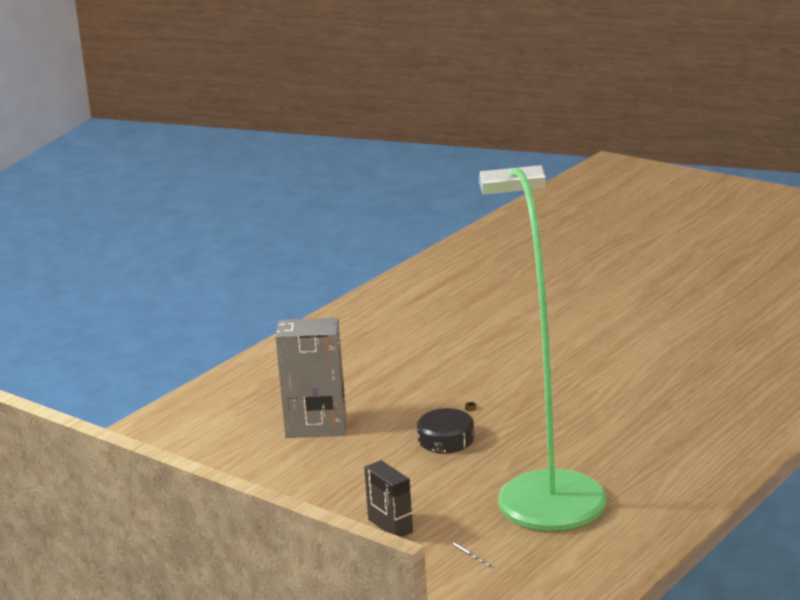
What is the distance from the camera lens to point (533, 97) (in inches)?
220.98

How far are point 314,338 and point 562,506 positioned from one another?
1.499 feet

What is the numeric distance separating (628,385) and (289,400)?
0.540 m

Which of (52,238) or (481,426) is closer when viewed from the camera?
(481,426)

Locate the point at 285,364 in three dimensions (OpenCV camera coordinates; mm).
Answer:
(-171, 96, 2569)

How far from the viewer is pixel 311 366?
2.569 meters

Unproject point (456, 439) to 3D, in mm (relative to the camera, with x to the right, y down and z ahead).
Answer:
(83, 205, 2538)

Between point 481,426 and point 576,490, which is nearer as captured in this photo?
point 576,490

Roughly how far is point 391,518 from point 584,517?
262mm

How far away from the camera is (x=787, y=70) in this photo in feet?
17.249

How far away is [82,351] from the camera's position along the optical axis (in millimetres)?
4496

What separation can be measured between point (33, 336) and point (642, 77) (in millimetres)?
2096

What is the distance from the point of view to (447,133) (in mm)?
5785

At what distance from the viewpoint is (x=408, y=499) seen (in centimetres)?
233.0

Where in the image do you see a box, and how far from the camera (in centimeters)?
[311, 377], 257.7 centimeters

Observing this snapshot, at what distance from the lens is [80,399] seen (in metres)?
4.244

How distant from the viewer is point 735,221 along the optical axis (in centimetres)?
330.4

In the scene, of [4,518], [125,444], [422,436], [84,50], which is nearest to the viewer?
[125,444]
